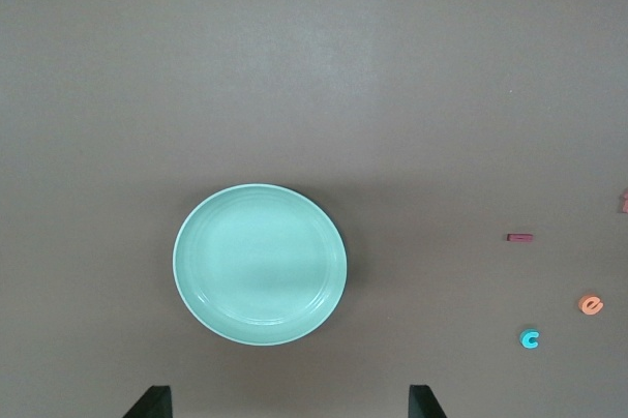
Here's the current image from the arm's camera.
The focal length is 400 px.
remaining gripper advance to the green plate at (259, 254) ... 31 cm
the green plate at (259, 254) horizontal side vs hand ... left
